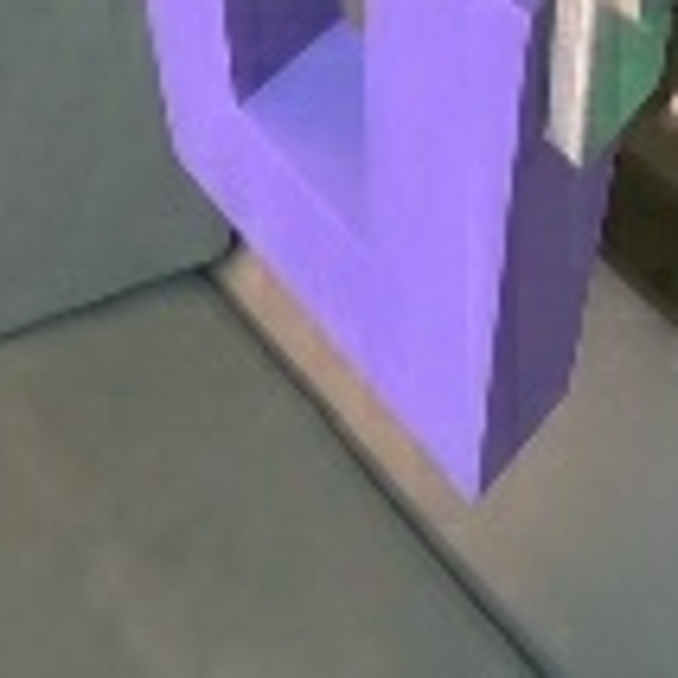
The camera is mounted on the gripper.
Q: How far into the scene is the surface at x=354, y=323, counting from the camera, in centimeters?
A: 20.7
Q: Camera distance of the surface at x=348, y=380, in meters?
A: 0.523
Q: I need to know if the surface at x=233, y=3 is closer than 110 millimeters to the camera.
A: No.
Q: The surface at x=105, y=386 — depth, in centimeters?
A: 55.7
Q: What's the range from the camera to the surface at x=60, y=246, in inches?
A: 22.0
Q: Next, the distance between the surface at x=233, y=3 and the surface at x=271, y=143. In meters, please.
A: 0.024
